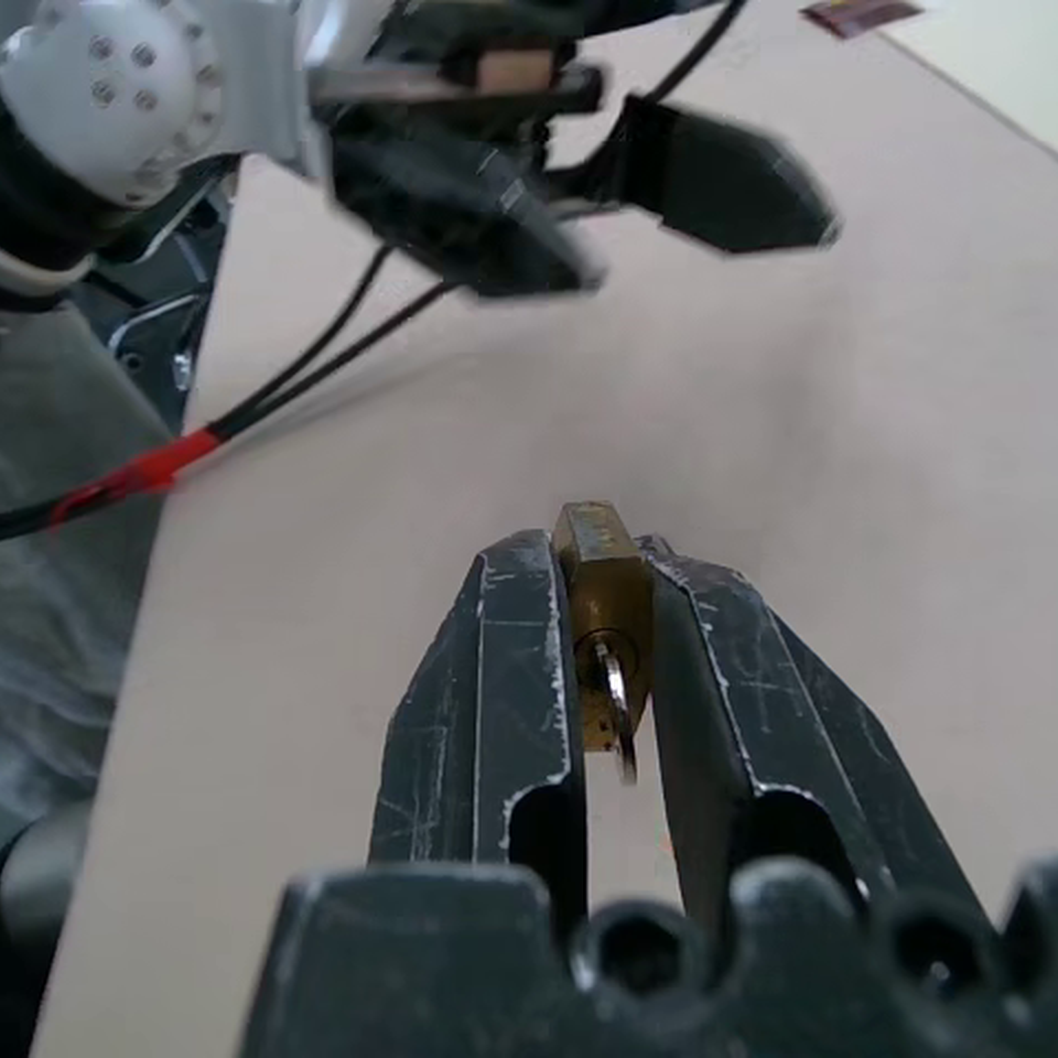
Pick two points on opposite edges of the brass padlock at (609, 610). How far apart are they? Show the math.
Actual span ≈ 3.3 cm
Endpoints: (592, 501), (636, 776)
Span in the image = √((636 - 592)² + (776 - 501)²) = 278 px
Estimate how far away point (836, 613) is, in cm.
23.4
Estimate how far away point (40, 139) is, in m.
0.257
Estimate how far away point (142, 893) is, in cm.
22.8
